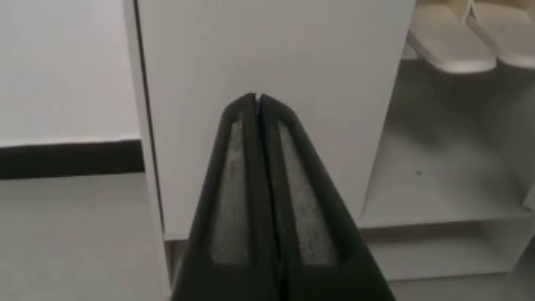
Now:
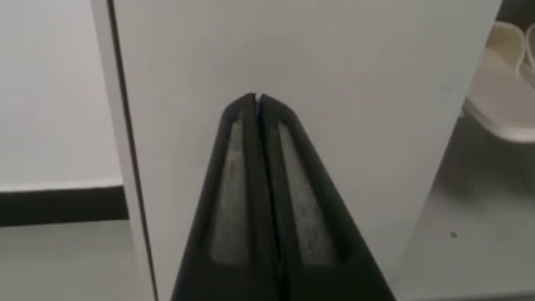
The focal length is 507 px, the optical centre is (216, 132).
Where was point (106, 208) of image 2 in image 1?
[120, 160]
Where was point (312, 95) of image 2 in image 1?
[288, 26]
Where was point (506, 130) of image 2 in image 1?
[448, 64]
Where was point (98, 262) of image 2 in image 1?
[110, 206]
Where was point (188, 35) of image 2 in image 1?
out of view
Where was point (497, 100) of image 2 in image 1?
[444, 43]
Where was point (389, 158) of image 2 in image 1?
[352, 83]
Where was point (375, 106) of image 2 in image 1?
[338, 37]
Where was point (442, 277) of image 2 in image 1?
[407, 204]
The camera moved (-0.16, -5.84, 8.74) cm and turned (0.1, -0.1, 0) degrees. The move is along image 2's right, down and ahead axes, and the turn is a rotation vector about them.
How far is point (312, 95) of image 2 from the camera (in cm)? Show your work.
In image 1: (288, 26)
Lens distortion: small
With the camera's turn undone = (288, 26) rotated by (-0.1, 0.1, 0) degrees = (289, 27)
Parallax in y = 27 - 95 = -68 px
Pixels from centre = 27 - 132 = -105 px
Depth = (focal length * move down - pixels from centre * move ahead) / parallax = (507 * (-5.84) - (-105) * 8.74) / (-68) = (-2960.88 - (-917.7)) / (-68) = -2043.18 / (-68) = 30.0 cm
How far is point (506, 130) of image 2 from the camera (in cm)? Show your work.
In image 1: (448, 64)
Lens distortion: small
With the camera's turn undone = (448, 64) rotated by (-0.1, 0.1, 0) degrees = (449, 65)
Parallax in y = 65 - 130 = -65 px
Pixels from centre = 65 - 132 = -67 px
Depth = (focal length * move down - pixels from centre * move ahead) / parallax = (507 * (-5.84) - (-67) * 8.74) / (-65) = (-2960.88 - (-585.58)) / (-65) = -2375.3 / (-65) = 36.5 cm
